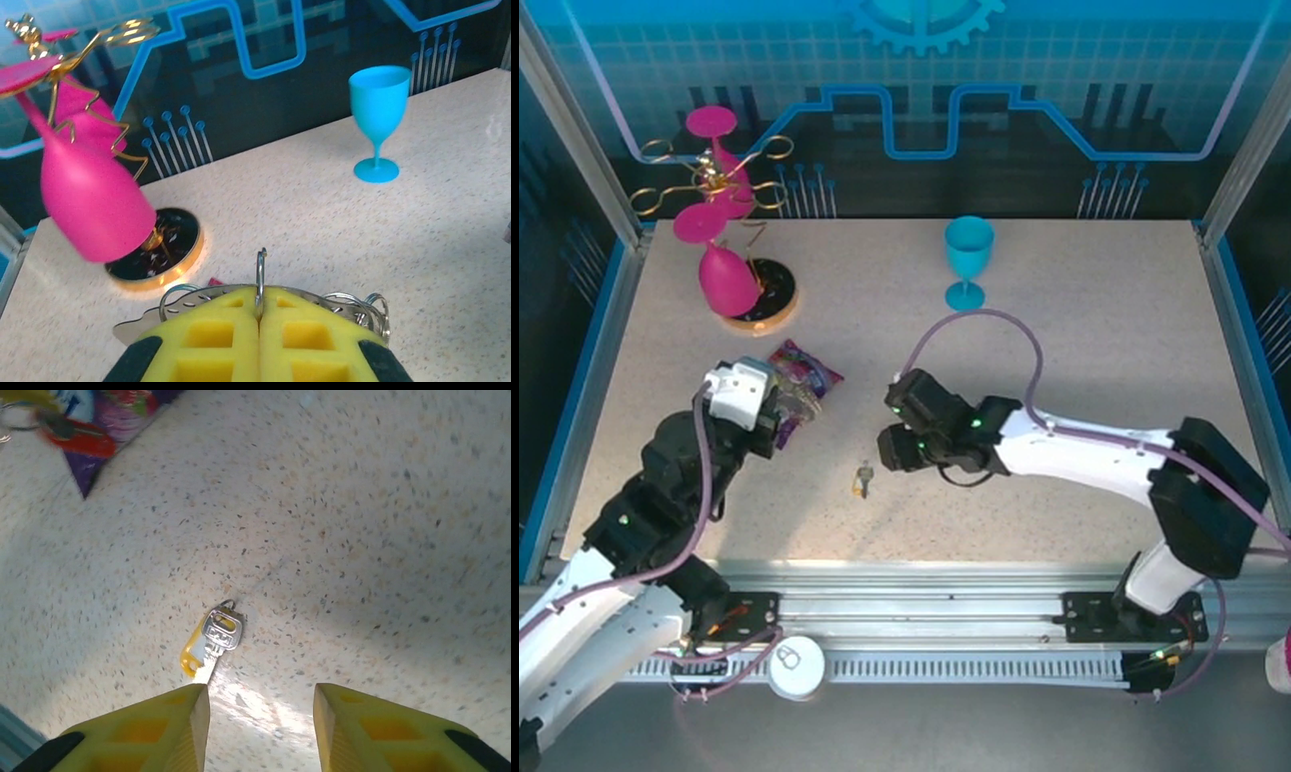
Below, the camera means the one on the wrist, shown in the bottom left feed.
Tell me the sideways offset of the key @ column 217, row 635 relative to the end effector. Probably 0.025 m to the left.
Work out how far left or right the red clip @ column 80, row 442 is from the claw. Just about 0.115 m to the left.
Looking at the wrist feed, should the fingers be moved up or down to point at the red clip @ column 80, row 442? Nudge it up.
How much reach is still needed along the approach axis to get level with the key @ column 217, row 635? Close to 0.086 m.
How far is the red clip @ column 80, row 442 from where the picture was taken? Maybe 0.198 m.
